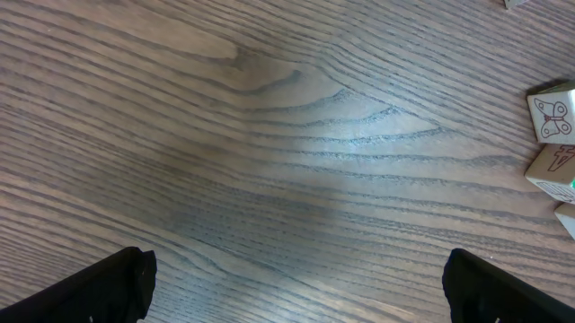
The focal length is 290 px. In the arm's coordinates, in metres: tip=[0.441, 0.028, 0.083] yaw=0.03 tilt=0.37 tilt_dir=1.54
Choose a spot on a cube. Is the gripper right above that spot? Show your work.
Cube: at (552, 103)
Spot straight below the gripper: (283, 203)
Error right in the picture ≈ 0.150 m
Error up in the picture ≈ 0.062 m
Picture right, in the arm's axes = (cos(yaw), sin(yaw)) = (cos(0.03), sin(0.03)) = (1.000, 0.030)
Picture up, in the arm's axes = (-sin(yaw), cos(yaw)) = (-0.030, 1.000)
Move = error right · picture right + error up · picture up = 0.150 · (1.000, 0.030) + 0.062 · (-0.030, 1.000) = (0.148, 0.067) m
Target = tip + move = (0.441, 0.028) + (0.148, 0.067) = (0.589, 0.095) m
Distance to move = √(0.148² + 0.067²) = 0.162 m
Lined up (within 0.02 m)? 0.162 ≥ 0.02, so no
